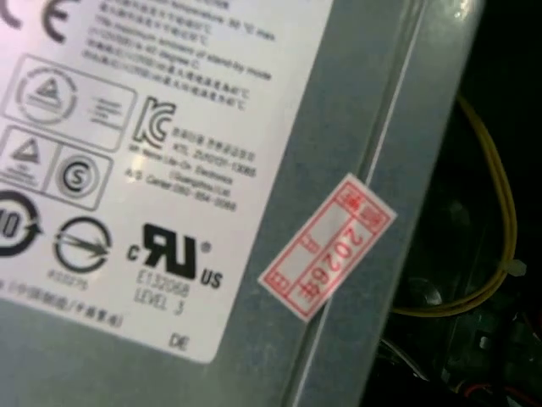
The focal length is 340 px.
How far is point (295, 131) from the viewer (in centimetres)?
3.6

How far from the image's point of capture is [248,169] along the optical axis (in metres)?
0.04

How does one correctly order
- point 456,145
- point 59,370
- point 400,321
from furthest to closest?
point 400,321, point 456,145, point 59,370

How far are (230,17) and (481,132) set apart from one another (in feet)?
0.31

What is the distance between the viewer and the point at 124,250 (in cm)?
3.5

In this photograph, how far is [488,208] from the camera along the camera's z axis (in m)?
0.19

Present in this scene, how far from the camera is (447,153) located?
0.549 ft

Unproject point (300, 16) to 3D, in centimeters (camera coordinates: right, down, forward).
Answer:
(0.3, -2.1, 3.7)

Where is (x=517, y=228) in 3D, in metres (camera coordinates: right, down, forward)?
(0.130, 0.011, 0.174)

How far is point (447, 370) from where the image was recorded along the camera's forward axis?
18.3 centimetres

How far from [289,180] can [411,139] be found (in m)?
0.01

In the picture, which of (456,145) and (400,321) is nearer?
(456,145)

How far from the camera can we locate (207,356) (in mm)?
35

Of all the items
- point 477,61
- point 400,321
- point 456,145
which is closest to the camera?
point 477,61

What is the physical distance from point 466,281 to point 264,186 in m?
0.19

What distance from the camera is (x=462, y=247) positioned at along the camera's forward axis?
191 millimetres

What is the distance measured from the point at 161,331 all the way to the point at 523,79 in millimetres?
119

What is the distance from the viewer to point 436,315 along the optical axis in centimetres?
12.9

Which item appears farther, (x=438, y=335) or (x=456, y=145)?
(x=438, y=335)

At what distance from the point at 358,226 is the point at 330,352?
0.044ft

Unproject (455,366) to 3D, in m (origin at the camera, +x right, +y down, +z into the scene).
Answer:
(0.102, 0.088, 0.183)
